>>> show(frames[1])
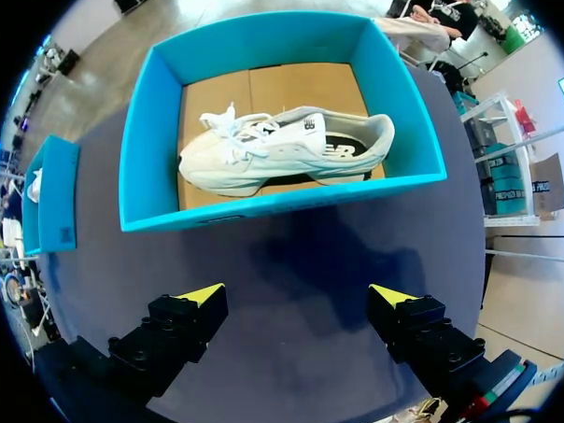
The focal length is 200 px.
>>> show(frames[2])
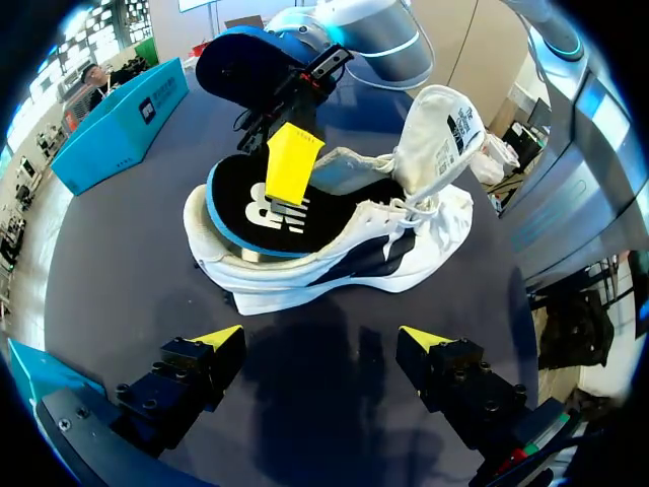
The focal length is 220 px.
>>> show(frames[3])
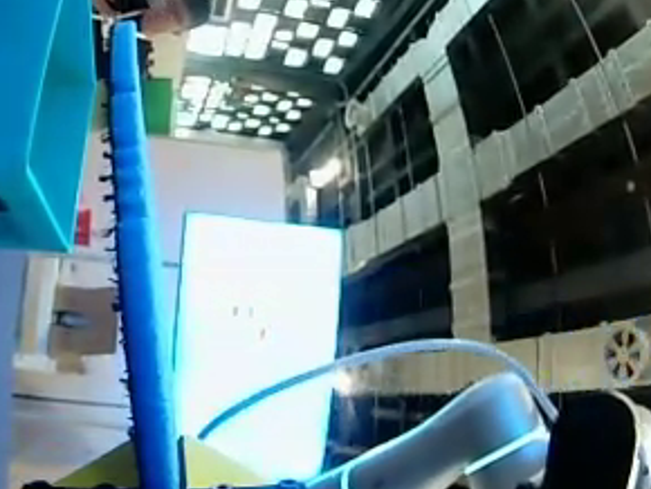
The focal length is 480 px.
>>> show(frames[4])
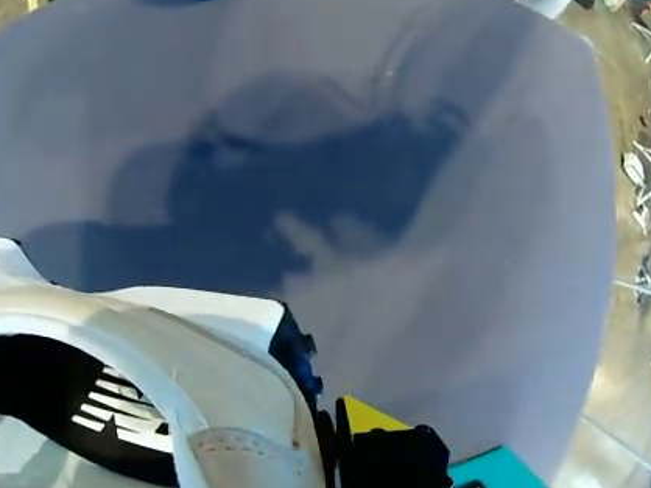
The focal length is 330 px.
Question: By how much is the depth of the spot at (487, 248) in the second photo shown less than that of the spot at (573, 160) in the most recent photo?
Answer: 10.7 centimetres

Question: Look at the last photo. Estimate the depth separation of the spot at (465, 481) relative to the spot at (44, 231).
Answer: about 8.9 centimetres

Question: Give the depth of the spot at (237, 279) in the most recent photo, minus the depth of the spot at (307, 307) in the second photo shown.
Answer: 7.7 centimetres

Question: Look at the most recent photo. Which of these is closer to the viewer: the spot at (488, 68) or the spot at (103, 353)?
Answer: the spot at (103, 353)

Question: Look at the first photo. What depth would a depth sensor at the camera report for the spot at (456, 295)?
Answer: about 28.4 centimetres

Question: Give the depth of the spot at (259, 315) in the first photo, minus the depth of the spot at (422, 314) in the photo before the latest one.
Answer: -663.4 centimetres

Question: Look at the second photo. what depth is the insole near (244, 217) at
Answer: about 10.4 centimetres

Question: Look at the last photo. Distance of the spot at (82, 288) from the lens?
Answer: about 24.9 centimetres

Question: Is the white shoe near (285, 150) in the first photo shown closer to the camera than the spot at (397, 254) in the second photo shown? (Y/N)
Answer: N

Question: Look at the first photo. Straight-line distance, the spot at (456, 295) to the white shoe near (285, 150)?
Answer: about 47.4 centimetres

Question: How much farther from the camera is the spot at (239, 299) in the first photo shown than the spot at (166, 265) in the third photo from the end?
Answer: 8.5 centimetres

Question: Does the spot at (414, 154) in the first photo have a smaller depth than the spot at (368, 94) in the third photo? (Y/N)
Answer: Y

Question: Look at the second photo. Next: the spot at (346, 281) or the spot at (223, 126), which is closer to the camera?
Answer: the spot at (346, 281)

